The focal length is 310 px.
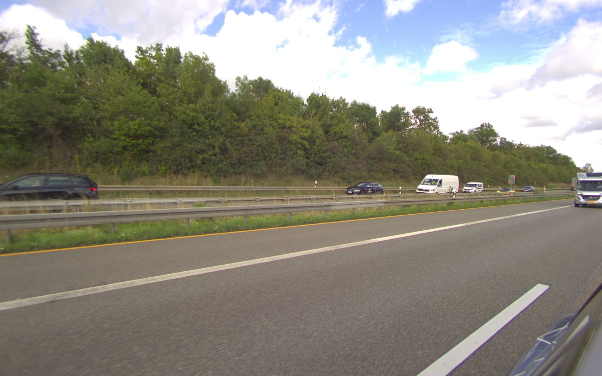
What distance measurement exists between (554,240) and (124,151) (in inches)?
1009

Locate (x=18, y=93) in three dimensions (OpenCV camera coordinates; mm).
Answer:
(-17627, -5568, 19721)

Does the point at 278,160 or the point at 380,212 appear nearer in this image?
the point at 380,212

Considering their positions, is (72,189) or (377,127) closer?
(72,189)

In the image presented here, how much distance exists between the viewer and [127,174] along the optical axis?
2243 cm

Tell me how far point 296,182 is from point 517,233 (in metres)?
23.3

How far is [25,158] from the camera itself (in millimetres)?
19556

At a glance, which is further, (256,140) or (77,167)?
(256,140)

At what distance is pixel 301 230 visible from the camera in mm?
9808

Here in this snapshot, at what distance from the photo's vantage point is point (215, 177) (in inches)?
1039

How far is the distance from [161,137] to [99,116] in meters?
5.01

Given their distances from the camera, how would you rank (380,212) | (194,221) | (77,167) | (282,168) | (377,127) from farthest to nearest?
(377,127) → (282,168) → (77,167) → (380,212) → (194,221)

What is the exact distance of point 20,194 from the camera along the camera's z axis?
1169 centimetres

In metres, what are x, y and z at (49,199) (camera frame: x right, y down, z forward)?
(-8.69, 0.51, 10.92)

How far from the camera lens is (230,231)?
9582 millimetres

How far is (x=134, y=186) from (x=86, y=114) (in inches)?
351

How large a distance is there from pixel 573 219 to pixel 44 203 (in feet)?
69.6

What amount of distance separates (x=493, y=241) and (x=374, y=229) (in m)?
3.31

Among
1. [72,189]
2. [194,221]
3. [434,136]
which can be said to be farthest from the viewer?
[434,136]

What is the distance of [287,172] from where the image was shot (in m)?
33.2

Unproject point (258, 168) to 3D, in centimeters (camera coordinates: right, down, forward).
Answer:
(-372, -152, 2999)

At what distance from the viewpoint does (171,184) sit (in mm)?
23808

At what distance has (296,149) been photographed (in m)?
34.5
